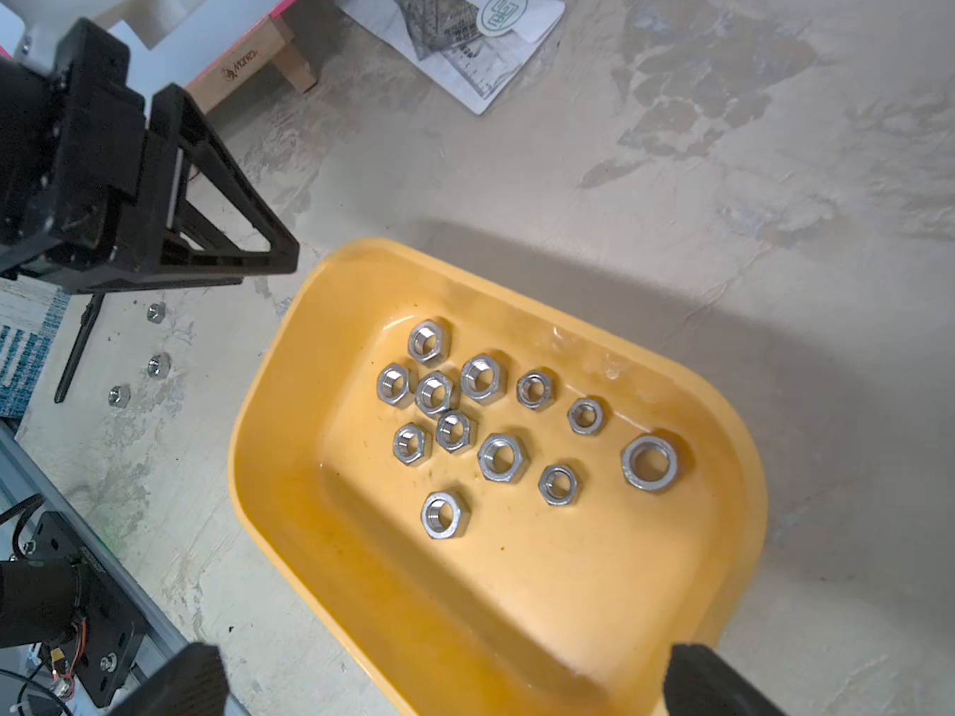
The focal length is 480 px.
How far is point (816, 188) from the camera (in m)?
0.22
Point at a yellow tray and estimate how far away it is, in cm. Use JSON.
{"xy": [515, 627], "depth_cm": 24.2}
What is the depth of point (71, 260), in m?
0.17
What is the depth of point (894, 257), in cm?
19.8
